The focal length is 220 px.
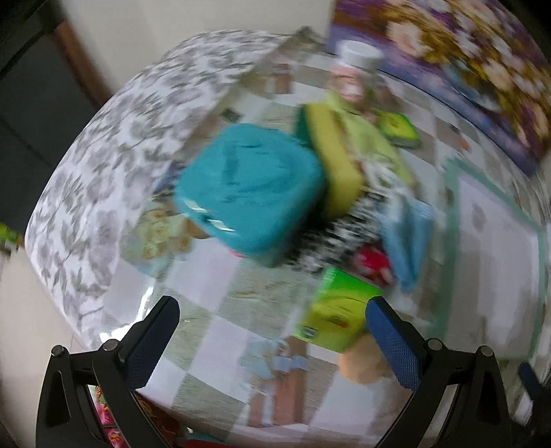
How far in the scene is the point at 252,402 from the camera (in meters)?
0.14

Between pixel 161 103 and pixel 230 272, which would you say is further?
pixel 161 103

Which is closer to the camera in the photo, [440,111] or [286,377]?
[286,377]

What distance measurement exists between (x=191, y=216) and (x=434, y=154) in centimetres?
31.4

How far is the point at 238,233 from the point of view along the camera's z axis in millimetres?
115

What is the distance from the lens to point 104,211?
0.22 meters

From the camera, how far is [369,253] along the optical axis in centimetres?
17.3

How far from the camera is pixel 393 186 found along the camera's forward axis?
140mm

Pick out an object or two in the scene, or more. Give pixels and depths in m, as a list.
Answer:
- light blue cloth (408,239): 0.136 m
- yellow sponge (338,161): 0.148 m
- teal sponge block (249,193): 0.121 m
- green packet (338,318): 0.145 m

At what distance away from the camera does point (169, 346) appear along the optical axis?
0.17m

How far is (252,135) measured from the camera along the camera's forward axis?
0.448 ft

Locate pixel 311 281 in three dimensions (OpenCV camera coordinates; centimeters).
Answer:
(3.2, 5.0, 18.8)

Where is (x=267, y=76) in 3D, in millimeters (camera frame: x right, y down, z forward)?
(-12, -226, 281)

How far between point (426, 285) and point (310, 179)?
170 mm

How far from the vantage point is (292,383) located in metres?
0.15

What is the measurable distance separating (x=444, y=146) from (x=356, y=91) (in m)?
0.19

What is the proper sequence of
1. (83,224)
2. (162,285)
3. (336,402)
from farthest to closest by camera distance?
(83,224)
(162,285)
(336,402)

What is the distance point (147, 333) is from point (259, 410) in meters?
0.15
